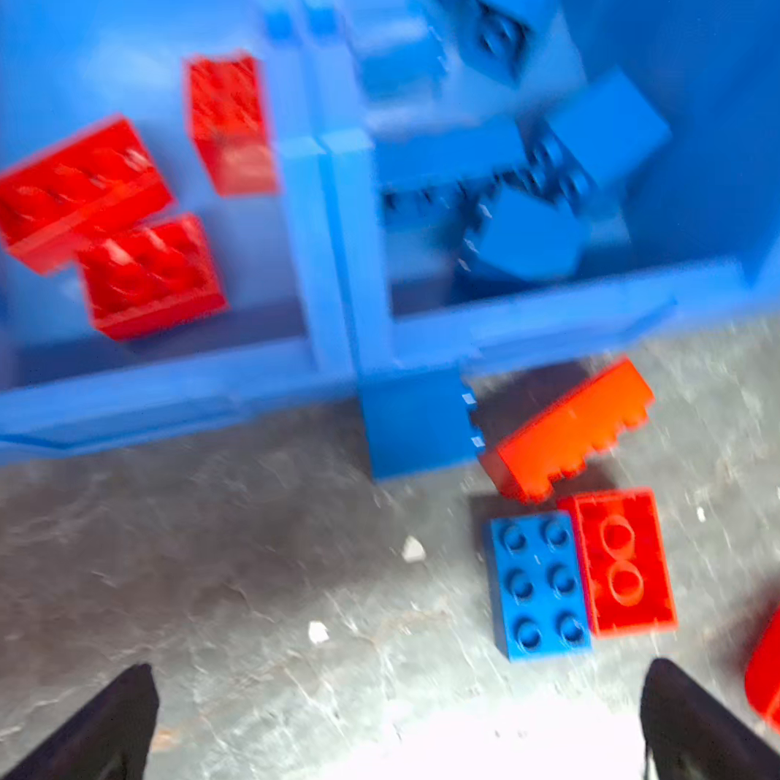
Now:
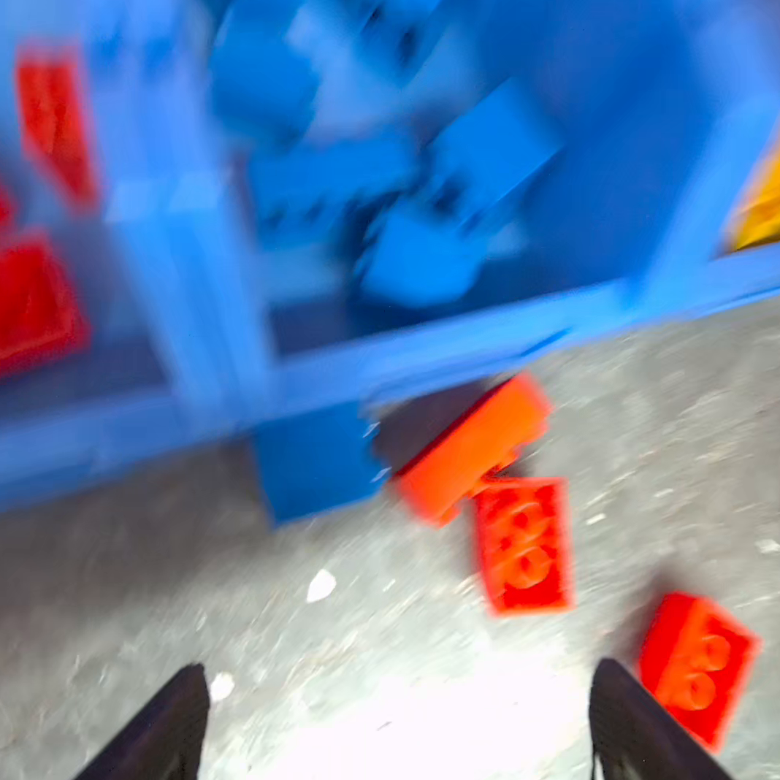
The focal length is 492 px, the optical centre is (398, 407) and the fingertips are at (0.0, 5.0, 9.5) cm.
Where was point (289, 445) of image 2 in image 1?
[397, 404]
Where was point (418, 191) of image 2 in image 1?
[523, 176]
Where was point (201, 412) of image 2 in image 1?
[326, 356]
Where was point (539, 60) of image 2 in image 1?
[654, 48]
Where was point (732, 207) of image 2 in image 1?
out of view
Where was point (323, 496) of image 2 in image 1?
[424, 457]
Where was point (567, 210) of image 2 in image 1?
[675, 195]
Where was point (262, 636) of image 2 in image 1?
[357, 588]
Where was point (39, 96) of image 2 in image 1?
[208, 91]
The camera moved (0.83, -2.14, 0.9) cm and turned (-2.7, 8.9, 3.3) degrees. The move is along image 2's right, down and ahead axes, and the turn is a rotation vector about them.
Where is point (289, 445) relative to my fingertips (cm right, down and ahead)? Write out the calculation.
Same point in image 1: (397, 404)
Lens distortion: small
Corrected for the turn = (397, 404) rotated by (2.7, -8.9, -3.3) degrees = (319, 383)
Shift in y = 383 - 445 = -62 px
Pixels from centre = 383 - 407 = -24 px
Depth = (focal length · move down - pixels from centre · move ahead) / shift = (492 · (-2.14) - (-24) · 0.9) / (-62) = (-1052.88 - (-21.6)) / (-62) = -1031.28 / (-62) = 16.6 cm
Right of the camera = (x - centre x) · depth / focal length = (289 - 398) · 16.6 / 492 = -3.7 cm
Down from the camera = (y - centre y) · depth / focal length = (445 - 407) · 16.6 / 492 = 1.3 cm
Offset = (right, down, depth) - fingertips = (-3.7, 1.3, 16.6) - (0.0, 5.0, 9.5) = (-3.7, -3.7, 7.1) cm
Would closing now pinch that exact spot? no
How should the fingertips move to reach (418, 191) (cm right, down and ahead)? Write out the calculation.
Same point in image 1: (523, 176)
Lens distortion: small
Corrected for the turn = (523, 176) rotated by (2.7, -8.9, -3.3) degrees = (432, 149)
Shift in y = 149 - 191 = -42 px
Pixels from centre = 149 - 407 = -258 px
Depth = (focal length · move down - pixels from centre · move ahead) / shift = (492 · (-2.14) - (-258) · 0.9) / (-42) = (-1052.88 - (-232.2)) / (-42) = -820.68 / (-42) = 19.5 cm
Right of the camera ≈ 0.8 cm
Down from the camera ≈ -8.0 cm
Offset = (right, down, depth) - fingertips = (0.8, -8.0, 19.5) - (0.0, 5.0, 9.5) = (0.8, -13.0, 10.0) cm
Would closing now pinch that exact spot? no
